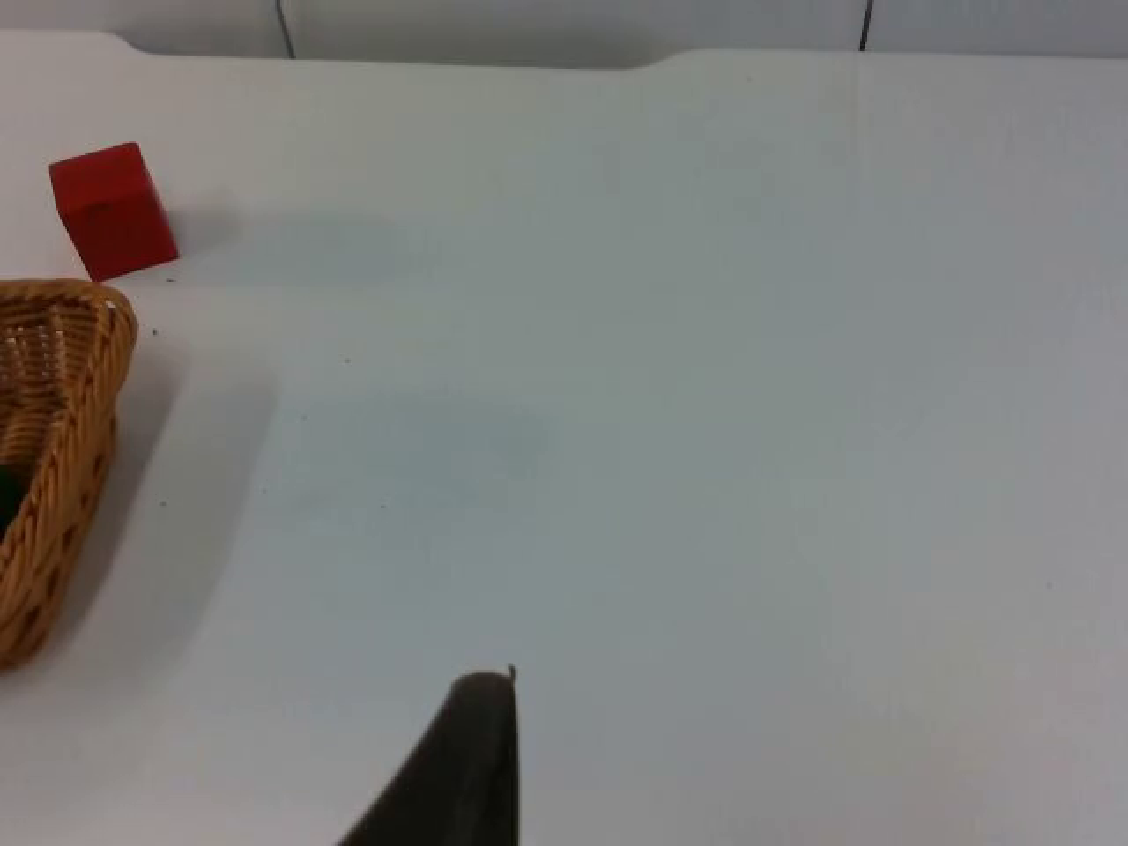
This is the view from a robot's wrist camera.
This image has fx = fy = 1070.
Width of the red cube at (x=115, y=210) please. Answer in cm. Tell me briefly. Edge to edge, the red cube at (x=115, y=210) spans 5 cm.
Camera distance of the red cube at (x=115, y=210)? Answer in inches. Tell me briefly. From where the picture was taken, the red cube at (x=115, y=210) is about 23 in away.
